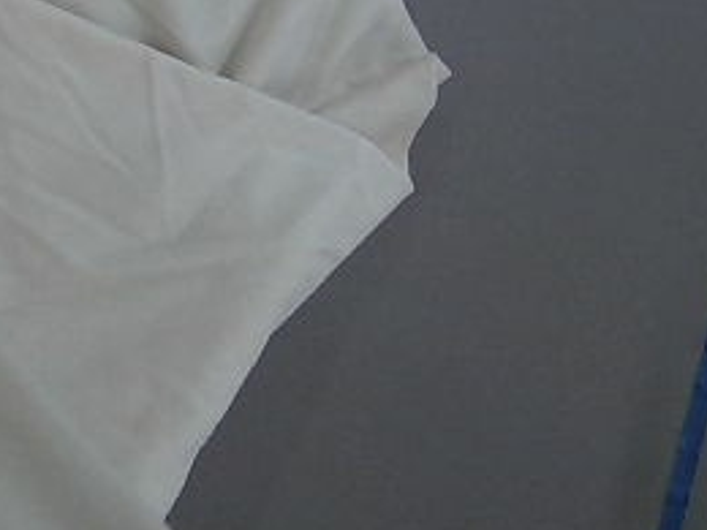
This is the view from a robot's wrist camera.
Q: Can you tell me which is farther away, the point at (512, 4) or the point at (28, 224)?
A: The point at (512, 4), it's more distant.
Q: Distance of the point at (4, 428) from the lens? (in centimetres)
A: It's about 20.5 cm away.
Q: Estimate how far from the lens the point at (164, 72) is. (in centimetres)
A: The camera is 31.2 cm from the point at (164, 72).
Q: Give the depth of the point at (167, 226) relative to the camera. (in centimetres)
A: 30.7 cm.
Q: In the actual world, the point at (224, 39) is how far from the point at (4, 428)? (in centimetres)
A: Somewhere around 15.3 cm.
Q: distance camera the point at (273, 466)
(in centimetres)
A: Around 34.0 cm.
